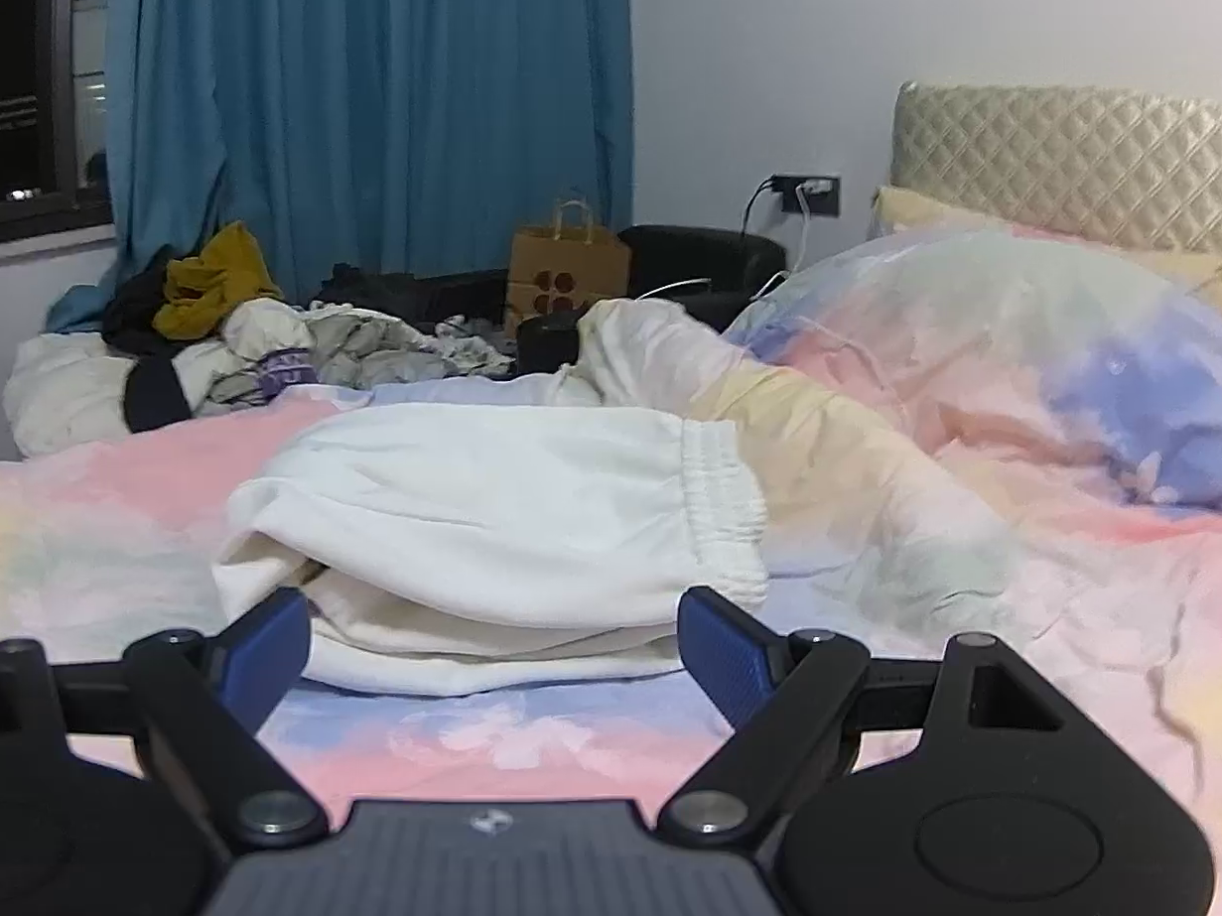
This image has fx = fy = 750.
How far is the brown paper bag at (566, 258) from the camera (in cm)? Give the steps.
Actual span ≈ 28.1 cm
Endpoints: (508, 280), (617, 239)
Span in pixels = sqrt((617 - 508)^2 + (280 - 239)^2) = 116 px
Distance from the camera = focal length * actual span / span in pixels = 750 * 28.1 / 116 = 181.7 cm
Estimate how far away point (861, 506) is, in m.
0.516
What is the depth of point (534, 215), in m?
2.005
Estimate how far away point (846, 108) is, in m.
1.466
